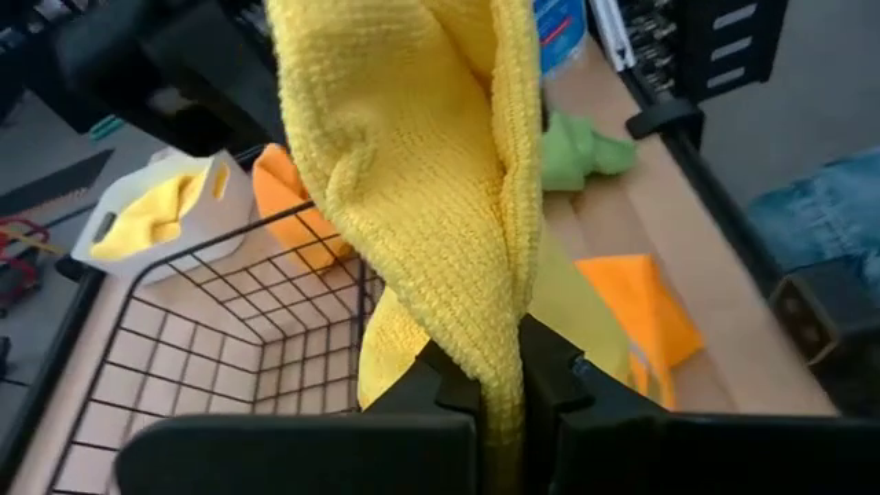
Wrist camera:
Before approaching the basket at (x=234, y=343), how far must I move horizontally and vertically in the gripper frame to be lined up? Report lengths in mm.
left by 229 mm; down by 190 mm

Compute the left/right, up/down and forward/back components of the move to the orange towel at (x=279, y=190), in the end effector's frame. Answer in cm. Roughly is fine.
left by 16 cm; down by 3 cm; forward by 31 cm

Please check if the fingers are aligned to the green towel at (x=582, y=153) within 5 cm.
no

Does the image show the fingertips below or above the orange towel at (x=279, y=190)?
below

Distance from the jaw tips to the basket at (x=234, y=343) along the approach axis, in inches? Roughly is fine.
roughly 12 in

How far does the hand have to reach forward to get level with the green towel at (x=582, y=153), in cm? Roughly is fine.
roughly 29 cm

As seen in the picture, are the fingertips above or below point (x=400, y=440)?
above

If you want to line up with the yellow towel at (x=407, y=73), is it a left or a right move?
left

